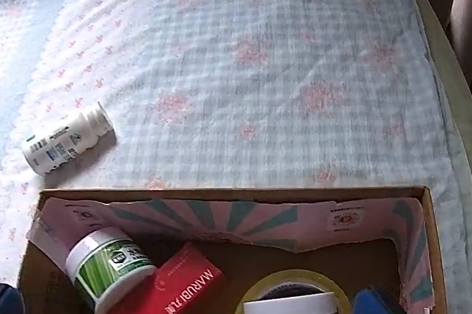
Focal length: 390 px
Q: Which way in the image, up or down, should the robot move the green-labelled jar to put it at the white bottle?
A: up
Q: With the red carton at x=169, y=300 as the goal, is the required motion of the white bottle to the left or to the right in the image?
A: right
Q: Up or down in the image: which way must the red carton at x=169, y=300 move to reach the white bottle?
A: up
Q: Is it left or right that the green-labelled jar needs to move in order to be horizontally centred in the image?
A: right
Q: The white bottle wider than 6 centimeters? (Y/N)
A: N
